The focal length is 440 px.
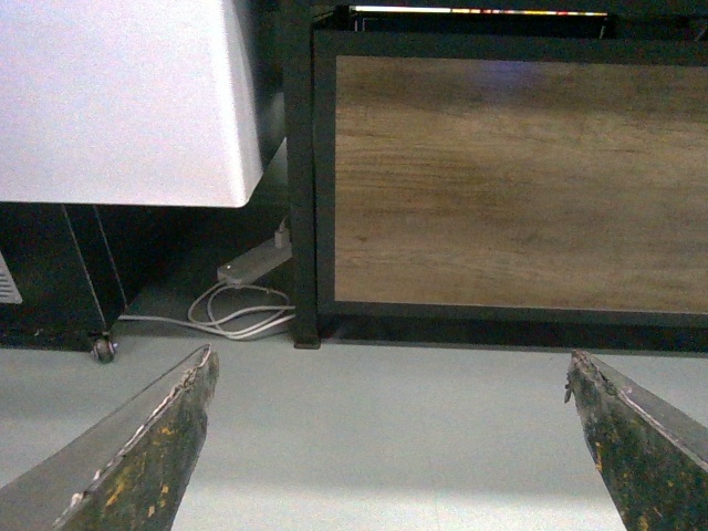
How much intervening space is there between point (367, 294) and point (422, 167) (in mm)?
262

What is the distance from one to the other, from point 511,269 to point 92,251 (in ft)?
2.495

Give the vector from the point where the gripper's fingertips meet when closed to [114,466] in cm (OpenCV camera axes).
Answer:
(-4.4, 0.7, -3.8)

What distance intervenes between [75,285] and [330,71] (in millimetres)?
602

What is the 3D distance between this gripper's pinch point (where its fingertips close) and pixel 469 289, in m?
0.732

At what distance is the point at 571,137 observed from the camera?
0.655 meters

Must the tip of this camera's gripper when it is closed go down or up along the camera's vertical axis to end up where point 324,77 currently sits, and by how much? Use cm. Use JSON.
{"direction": "up", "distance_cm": 29.1}

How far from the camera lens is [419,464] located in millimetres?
691

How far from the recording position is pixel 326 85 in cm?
62.3

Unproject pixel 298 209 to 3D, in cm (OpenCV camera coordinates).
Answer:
(-8.9, -9.8, 71.4)

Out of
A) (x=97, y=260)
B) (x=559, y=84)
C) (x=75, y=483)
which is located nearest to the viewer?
(x=75, y=483)

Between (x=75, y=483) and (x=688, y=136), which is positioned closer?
(x=75, y=483)

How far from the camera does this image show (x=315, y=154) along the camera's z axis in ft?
2.199

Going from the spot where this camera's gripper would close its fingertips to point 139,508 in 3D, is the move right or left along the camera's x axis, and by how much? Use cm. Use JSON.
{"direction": "left", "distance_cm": 4.4}

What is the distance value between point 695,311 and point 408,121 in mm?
651

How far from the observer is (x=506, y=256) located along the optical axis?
76.3cm

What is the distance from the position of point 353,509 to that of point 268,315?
0.430m

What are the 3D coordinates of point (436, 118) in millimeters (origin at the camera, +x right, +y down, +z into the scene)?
(122, -222, 646)

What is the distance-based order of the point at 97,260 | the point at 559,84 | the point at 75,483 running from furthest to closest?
the point at 97,260
the point at 559,84
the point at 75,483

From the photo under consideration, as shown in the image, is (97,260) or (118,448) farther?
(97,260)

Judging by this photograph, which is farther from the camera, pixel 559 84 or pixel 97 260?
pixel 97 260

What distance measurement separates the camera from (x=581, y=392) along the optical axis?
0.094 metres

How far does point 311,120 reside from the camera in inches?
25.33

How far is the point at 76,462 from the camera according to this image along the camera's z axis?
0.211ft

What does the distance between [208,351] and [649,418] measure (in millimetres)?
86

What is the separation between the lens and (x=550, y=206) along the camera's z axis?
718mm

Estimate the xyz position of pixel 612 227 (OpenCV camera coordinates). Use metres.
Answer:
(0.431, -0.071, 0.729)
